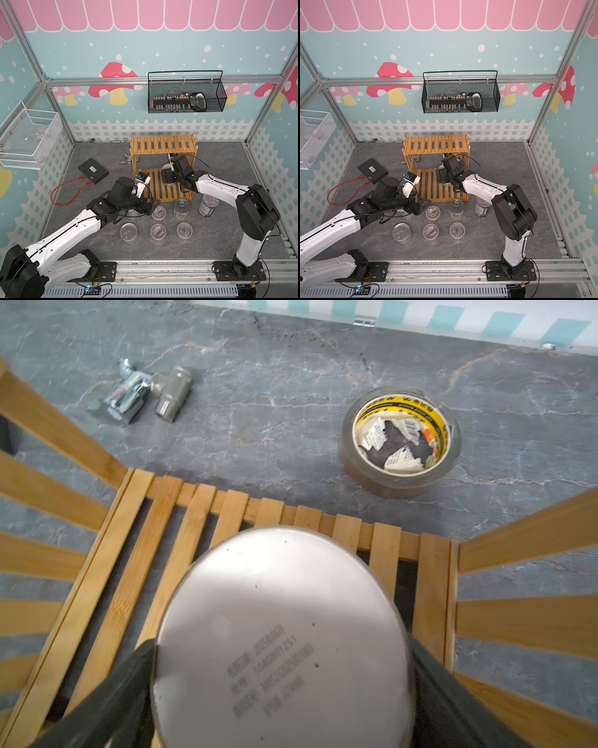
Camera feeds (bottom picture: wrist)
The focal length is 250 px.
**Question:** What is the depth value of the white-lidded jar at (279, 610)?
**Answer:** 3.6 inches

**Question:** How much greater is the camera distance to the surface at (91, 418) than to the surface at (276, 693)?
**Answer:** 7.1 inches

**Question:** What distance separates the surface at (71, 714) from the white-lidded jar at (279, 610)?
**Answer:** 2.4 inches

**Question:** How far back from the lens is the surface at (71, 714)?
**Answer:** 2.3 inches

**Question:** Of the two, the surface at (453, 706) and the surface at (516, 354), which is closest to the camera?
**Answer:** the surface at (453, 706)

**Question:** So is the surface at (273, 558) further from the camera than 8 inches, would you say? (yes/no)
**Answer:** no

